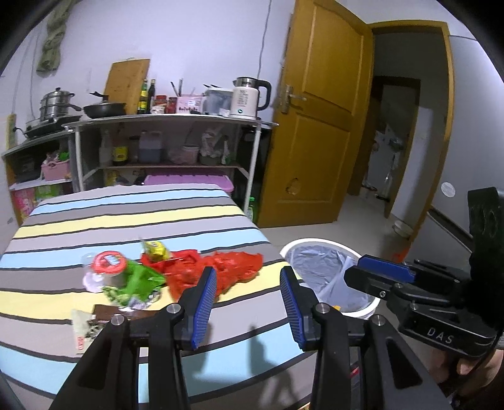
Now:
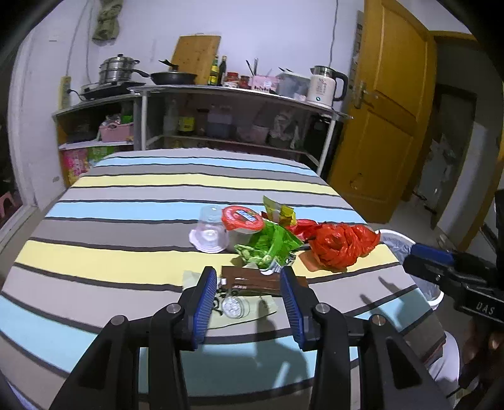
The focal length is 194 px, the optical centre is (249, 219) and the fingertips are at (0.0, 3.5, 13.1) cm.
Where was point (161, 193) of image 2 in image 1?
[72, 239]
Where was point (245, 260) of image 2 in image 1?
[112, 299]
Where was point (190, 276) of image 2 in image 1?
[75, 313]
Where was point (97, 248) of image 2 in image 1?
[28, 293]
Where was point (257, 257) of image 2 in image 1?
[120, 295]
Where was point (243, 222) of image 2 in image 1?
[105, 267]
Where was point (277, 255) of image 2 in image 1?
[135, 293]
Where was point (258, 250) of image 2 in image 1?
[121, 290]
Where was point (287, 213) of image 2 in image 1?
[153, 251]
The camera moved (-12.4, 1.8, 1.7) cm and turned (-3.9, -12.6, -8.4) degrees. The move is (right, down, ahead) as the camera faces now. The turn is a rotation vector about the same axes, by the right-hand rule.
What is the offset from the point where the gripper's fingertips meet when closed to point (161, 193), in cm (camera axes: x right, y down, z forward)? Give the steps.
Match in image 1: (72, 239)
Lens distortion: too large to triangulate
Estimated depth ≈ 29.6 cm
Right of the camera ≈ -14.6 cm
Down from the camera ≈ -4.4 cm
Offset = (right, down, depth) − fingertips = (-14.6, -4.4, 29.6) − (0.0, 3.5, 13.1) = (-14.6, -7.9, 16.5) cm
Between the fingers? no
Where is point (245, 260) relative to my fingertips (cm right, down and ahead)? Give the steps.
Match in image 1: (112, 299)
Lens distortion: too large to triangulate
Estimated depth ≈ 18.6 cm
Right of the camera = (x − centre x) × depth ÷ focal length = (245 − 249) × 18.6 ÷ 194 = -0.4 cm
Down from the camera = (y − centre y) × depth ÷ focal length = (260 − 219) × 18.6 ÷ 194 = 3.9 cm
Offset = (right, down, depth) − fingertips = (-0.4, 3.9, 18.6) − (0.0, 3.5, 13.1) = (-0.4, 0.4, 5.5) cm
Between the fingers? no
